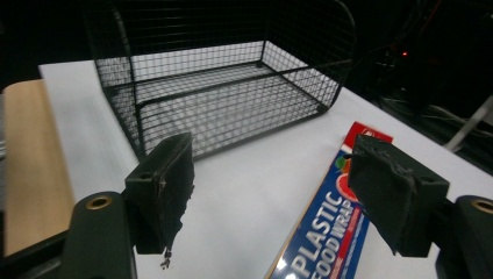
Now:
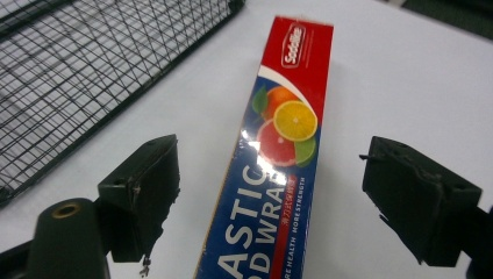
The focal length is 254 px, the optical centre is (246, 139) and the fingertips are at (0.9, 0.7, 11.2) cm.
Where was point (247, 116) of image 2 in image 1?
[331, 167]
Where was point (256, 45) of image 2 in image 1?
[332, 137]
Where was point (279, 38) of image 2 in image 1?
[356, 133]
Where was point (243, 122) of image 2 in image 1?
[328, 170]
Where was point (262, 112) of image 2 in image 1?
[341, 168]
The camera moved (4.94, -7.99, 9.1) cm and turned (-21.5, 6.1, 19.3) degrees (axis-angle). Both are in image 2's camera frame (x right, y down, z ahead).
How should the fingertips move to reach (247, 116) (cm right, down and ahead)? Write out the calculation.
In image 1: (331, 167)
Lens distortion: small
Without the rotation = (331, 167) rotated by (21.5, -6.1, -19.3) degrees = (294, 46)
Disparity in y = 46 - 116 = -70 px
Pixels from centre = 46 - 139 = -93 px
Depth = (focal length × move down - pixels from centre × move ahead) / disparity = (254 × (-7.99) - (-93) × 9.1) / (-70) = (-2029.46 - (-846.3)) / (-70) = -1183.16 / (-70) = 16.9 cm
Right of the camera = (x - centre x) × depth / focal length = (247 - 246) × 16.9 / 254 = 0.1 cm
Down from the camera = (y - centre y) × depth / focal length = (116 - 139) × 16.9 / 254 = -1.5 cm
From the fingertips = (right, down, depth) - fingertips = (0.1, -1.5, 16.9) - (0.9, 0.7, 11.2) = (-0.8, -2.2, 5.7) cm
Between the fingers? no
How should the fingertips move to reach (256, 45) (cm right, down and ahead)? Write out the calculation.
In image 1: (332, 137)
Lens distortion: small
Without the rotation = (332, 137) rotated by (21.5, -6.1, -19.3) degrees = (287, 13)
Disparity in y = 13 - 45 = -32 px
Pixels from centre = 13 - 139 = -126 px
Depth = (focal length × move down - pixels from centre × move ahead) / disparity = (254 × (-7.99) - (-126) × 9.1) / (-32) = (-2029.46 - (-1146.6)) / (-32) = -882.86 / (-32) = 27.6 cm
Right of the camera = (x - centre x) × depth / focal length = (256 - 246) × 27.6 / 254 = 1.1 cm
Down from the camera = (y - centre y) × depth / focal length = (45 - 139) × 27.6 / 254 = -10.2 cm
From the fingertips = (right, down, depth) - fingertips = (1.1, -10.2, 27.6) - (0.9, 0.7, 11.2) = (0.2, -10.9, 16.4) cm
Between the fingers? no
